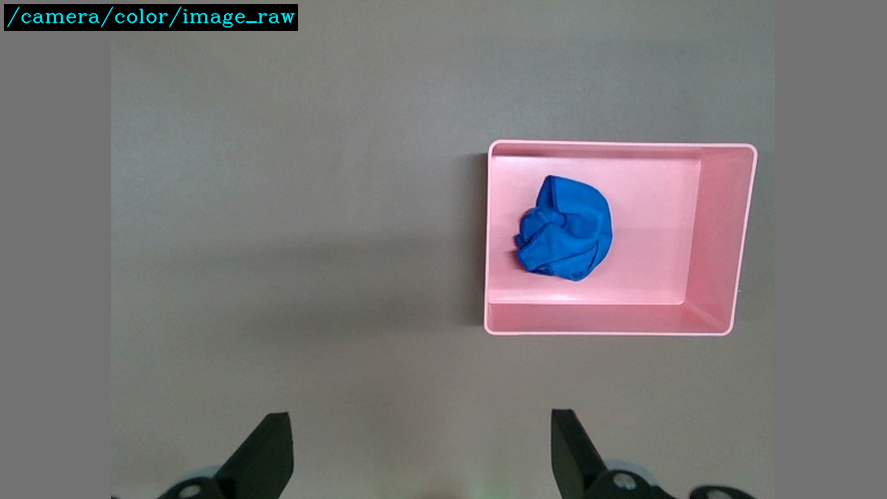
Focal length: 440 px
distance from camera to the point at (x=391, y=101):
0.609 meters
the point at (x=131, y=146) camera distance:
0.626 meters
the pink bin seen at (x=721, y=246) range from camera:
0.575 meters
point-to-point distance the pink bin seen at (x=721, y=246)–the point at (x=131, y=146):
0.825 meters
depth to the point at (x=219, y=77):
0.608 meters
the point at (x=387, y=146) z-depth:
0.620 meters
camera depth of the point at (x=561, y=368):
0.676 meters
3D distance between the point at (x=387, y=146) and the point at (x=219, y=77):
0.246 meters
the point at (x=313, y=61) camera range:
0.602 meters
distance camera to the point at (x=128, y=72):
0.609 meters
